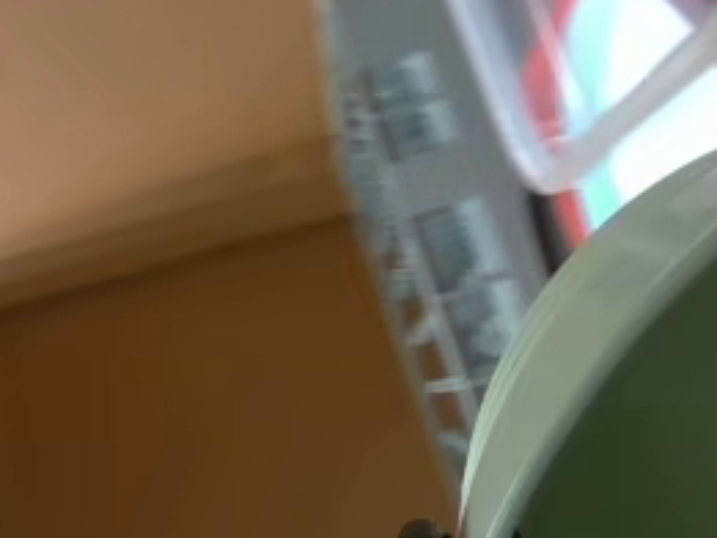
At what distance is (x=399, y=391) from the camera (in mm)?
1096

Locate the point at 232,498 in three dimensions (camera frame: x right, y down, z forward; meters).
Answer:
(-0.144, 0.269, 1.080)

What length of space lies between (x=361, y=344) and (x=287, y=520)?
0.733ft

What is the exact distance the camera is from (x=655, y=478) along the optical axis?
127mm

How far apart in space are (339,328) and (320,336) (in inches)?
1.01

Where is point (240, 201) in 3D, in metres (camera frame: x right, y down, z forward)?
(-0.143, -0.085, 1.133)

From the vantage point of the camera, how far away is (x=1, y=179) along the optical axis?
0.904 meters

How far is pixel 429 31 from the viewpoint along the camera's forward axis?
52.8 cm

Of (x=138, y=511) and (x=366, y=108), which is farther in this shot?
(x=138, y=511)

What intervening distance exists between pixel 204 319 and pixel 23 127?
1.251ft

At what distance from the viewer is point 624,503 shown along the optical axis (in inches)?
4.94

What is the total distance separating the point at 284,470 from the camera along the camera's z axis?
1.084 meters

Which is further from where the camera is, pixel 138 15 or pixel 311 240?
pixel 311 240

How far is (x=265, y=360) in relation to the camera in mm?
1120

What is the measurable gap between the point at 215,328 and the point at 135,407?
132 millimetres

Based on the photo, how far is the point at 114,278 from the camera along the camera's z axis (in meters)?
1.153

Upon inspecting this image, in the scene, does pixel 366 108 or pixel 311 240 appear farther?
pixel 311 240

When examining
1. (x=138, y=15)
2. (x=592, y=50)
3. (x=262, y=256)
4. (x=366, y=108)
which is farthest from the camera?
(x=262, y=256)

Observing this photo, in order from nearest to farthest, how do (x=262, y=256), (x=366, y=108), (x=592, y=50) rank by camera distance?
(x=592, y=50) → (x=366, y=108) → (x=262, y=256)

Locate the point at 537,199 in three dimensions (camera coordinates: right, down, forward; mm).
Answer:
(105, -41, 513)

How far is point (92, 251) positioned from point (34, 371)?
0.540 ft

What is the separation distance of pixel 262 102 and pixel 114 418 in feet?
1.437

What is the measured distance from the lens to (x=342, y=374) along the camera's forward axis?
110.8 cm
